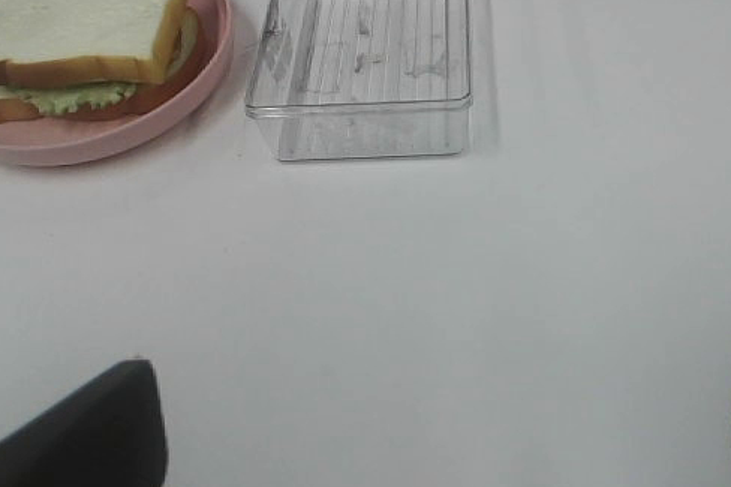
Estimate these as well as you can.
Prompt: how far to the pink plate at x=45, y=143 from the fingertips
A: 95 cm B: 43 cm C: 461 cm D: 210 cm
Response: B: 43 cm

